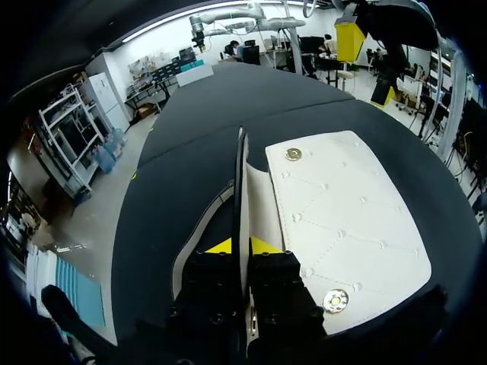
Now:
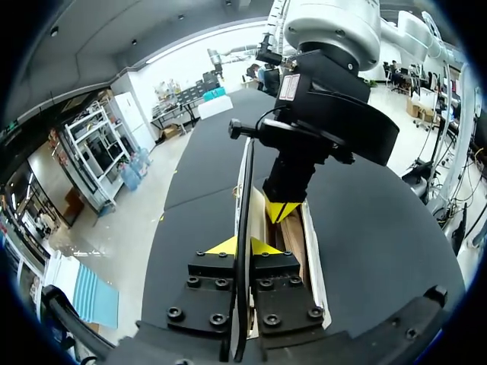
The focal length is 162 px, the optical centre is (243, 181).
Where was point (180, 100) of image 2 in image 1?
[155, 78]
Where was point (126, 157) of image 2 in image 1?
[100, 139]
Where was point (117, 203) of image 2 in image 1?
[93, 188]
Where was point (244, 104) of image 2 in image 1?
[225, 73]
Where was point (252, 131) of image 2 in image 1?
moved
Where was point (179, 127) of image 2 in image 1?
[154, 105]
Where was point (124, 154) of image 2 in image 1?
[98, 136]
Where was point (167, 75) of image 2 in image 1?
[142, 54]
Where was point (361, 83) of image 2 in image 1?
moved
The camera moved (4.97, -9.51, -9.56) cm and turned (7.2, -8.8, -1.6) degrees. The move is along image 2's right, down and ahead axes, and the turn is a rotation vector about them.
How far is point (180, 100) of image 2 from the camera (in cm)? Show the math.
Same point in image 1: (155, 78)
Lens distortion: too large to triangulate
Depth ≈ 432.4 cm
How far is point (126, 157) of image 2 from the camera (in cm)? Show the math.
Same point in image 1: (100, 139)
Lens distortion: too large to triangulate
Depth ≈ 313.8 cm
